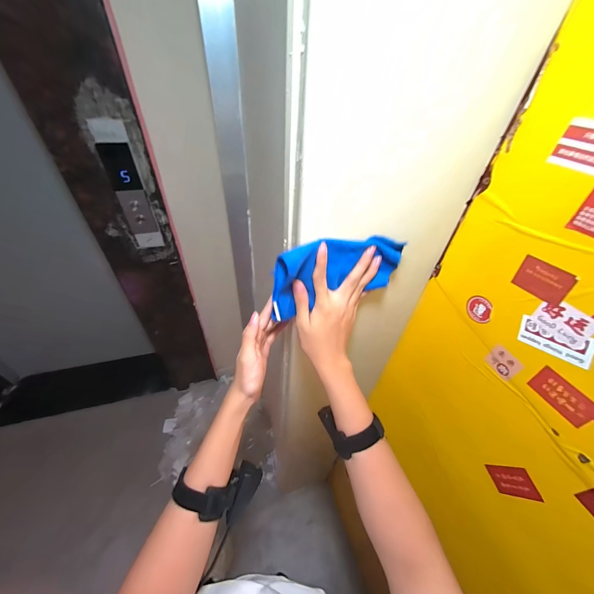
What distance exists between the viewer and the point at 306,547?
3.857 ft

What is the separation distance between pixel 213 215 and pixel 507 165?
1.281 m

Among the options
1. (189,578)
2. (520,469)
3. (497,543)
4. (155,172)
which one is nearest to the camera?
(189,578)

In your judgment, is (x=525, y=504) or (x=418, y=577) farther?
(x=525, y=504)

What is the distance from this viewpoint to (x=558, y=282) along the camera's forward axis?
0.273 m

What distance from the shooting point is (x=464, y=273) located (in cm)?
37.7

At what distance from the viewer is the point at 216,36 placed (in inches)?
23.72

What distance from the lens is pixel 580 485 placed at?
28.8 centimetres

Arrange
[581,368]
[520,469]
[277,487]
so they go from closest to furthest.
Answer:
[581,368], [520,469], [277,487]

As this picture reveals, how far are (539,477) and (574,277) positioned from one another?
0.262 metres

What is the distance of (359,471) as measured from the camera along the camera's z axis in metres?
0.331

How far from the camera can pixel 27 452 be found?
1.516 metres

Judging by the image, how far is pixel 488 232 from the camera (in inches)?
13.09

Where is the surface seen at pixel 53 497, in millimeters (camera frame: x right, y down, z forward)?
(-1382, 1142, 1480)

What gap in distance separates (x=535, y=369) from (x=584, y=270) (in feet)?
0.412

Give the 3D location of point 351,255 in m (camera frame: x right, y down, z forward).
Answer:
(0.072, -0.056, 0.346)

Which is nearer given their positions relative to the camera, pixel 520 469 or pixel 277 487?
pixel 520 469

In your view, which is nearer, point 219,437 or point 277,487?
point 219,437

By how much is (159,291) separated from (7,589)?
1359 mm

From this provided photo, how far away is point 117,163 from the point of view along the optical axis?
0.792 m

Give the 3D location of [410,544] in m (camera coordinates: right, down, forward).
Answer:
(0.127, 0.275, 0.290)

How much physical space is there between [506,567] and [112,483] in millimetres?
1902

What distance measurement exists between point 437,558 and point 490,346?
25.9 centimetres
